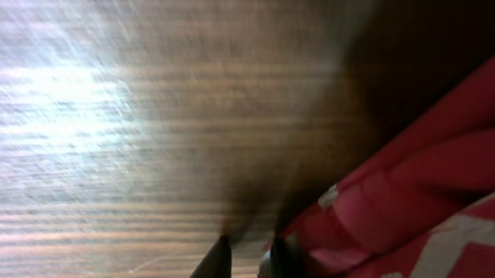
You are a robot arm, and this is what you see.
The horizontal offset in the image from the tool tip to the red garment @ x=452, y=159 is 4.1cm right.
